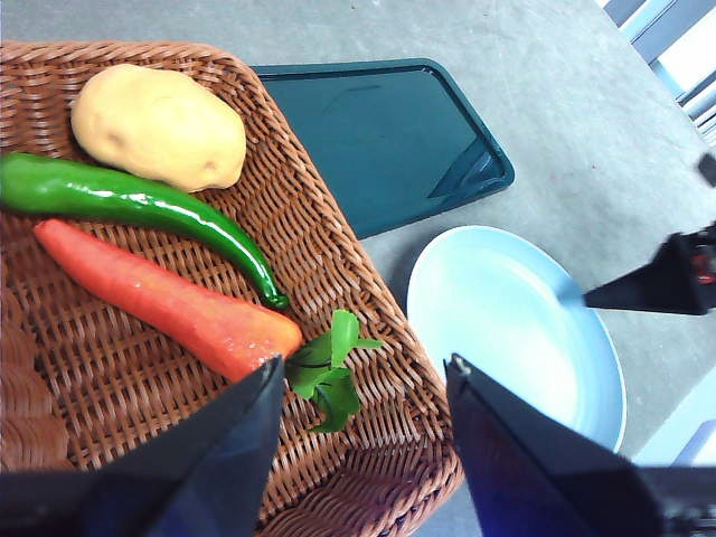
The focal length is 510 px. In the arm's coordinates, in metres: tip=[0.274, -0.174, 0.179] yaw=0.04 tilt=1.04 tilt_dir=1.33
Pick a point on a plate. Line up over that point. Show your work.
Plate: pixel (509, 324)
Going straight down, the gripper lands at: (226, 493)
Gap right in the picture ≈ 0.202 m
Gap up in the picture ≈ 0.142 m
Picture right, in the arm's axes = (cos(yaw), sin(yaw)) = (cos(0.04), sin(0.04)) = (0.999, 0.040)
Picture up, in the arm's axes = (-sin(yaw), cos(yaw)) = (-0.040, 0.999)
Move = gap right × picture right + gap up × picture up = 0.202 × (0.999, 0.040) + 0.142 × (-0.040, 0.999) = (0.196, 0.150) m
Goal = tip + move = (0.274, -0.174) + (0.196, 0.150) = (0.470, -0.024) m
Length of the move = √(0.196² + 0.150²) = 0.247 m
Lined up before the move (within 0.02 m)? 0.247 ≥ 0.02, so no
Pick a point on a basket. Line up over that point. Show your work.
Basket: pixel (369, 291)
Going straight down, the gripper lands at: (226, 493)
Gap right in the picture ≈ 0.050 m
Gap up in the picture ≈ 0.097 m
Picture right, in the arm's axes = (cos(yaw), sin(yaw)) = (cos(0.04), sin(0.04)) = (0.999, 0.040)
Picture up, in the arm's axes = (-sin(yaw), cos(yaw)) = (-0.040, 0.999)
Move = gap right × picture right + gap up × picture up = 0.050 × (0.999, 0.040) + 0.097 × (-0.040, 0.999) = (0.046, 0.099) m
Goal = tip + move = (0.274, -0.174) + (0.046, 0.099) = (0.320, -0.075) m
Length of the move = √(0.046² + 0.099²) = 0.109 m
Lined up before the move (within 0.02 m)? 0.109 ≥ 0.02, so no
